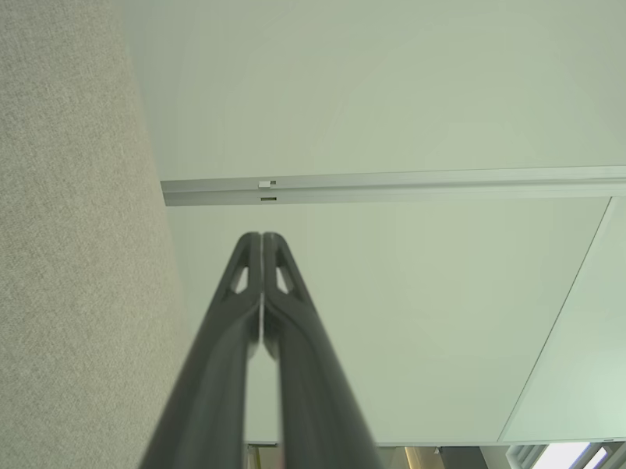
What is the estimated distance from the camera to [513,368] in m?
1.151

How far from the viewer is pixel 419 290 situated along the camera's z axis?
0.974 m

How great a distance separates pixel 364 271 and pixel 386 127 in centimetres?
34.9

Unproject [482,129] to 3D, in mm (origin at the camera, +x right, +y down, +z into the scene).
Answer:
(314, -197, 762)

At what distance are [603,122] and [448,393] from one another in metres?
0.808

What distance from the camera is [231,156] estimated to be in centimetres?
75.5

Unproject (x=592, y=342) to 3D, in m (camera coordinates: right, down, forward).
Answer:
(0.698, 0.272, 1.062)

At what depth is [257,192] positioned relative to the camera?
808mm

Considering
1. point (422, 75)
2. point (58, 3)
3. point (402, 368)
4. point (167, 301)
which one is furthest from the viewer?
point (402, 368)

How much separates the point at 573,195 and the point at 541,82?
0.258 metres

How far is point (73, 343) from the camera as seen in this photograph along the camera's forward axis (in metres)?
0.239

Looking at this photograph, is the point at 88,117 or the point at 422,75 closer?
the point at 88,117

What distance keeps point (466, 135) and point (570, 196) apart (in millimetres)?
266

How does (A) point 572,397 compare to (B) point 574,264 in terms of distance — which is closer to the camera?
(B) point 574,264

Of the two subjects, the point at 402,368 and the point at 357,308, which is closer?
the point at 357,308

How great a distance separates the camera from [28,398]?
0.638 ft

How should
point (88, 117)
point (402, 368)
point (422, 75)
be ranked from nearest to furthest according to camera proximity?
point (88, 117), point (422, 75), point (402, 368)

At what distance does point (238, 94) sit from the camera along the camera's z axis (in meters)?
0.689

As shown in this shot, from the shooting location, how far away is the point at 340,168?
2.591 feet

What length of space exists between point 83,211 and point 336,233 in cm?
66.1

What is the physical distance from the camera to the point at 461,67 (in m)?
0.696

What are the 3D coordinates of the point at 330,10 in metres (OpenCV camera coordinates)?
(0.028, -0.372, 0.628)

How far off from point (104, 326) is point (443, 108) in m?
0.678
